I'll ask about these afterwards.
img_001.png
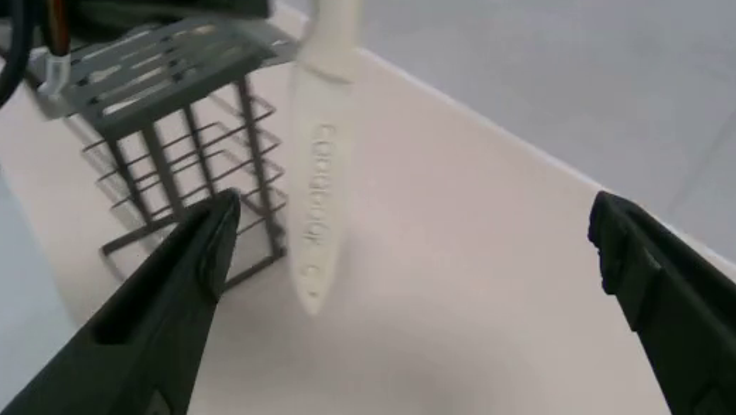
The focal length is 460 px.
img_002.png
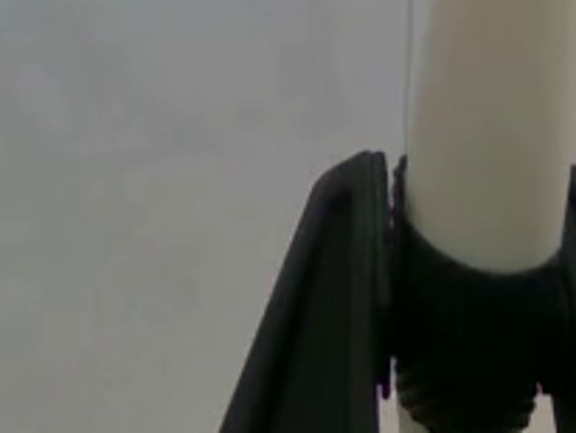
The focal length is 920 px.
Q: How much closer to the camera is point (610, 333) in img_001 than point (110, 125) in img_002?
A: 132 mm
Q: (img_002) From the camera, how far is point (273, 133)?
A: 594 mm
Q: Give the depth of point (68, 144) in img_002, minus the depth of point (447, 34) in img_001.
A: -162 mm
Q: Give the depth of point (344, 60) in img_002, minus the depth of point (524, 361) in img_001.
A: 189 mm
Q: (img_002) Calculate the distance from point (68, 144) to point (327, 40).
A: 167 mm
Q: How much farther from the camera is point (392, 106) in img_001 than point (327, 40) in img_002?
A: 112 mm
